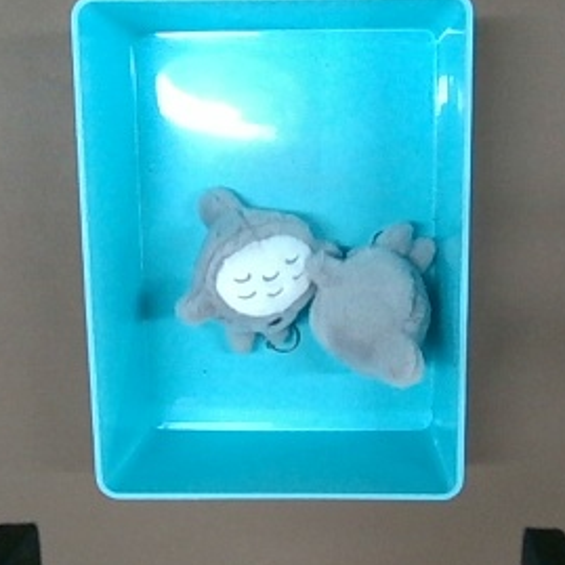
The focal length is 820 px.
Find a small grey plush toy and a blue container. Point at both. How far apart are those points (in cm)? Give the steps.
Small grey plush toy: pixel (370, 309), depth ≈ 54.2 cm
Blue container: pixel (314, 101), depth ≈ 59.1 cm
Gap in the image plane ≈ 15.3 cm
Depth gap = 59.1 − 54.2 = 4.9 cm
Total distance = √(gap in the image plane² + depth gap²) = √(15.3² + 4.9²) = 16.1 cm
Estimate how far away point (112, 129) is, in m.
0.550
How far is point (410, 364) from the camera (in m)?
0.526
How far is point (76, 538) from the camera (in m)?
0.647
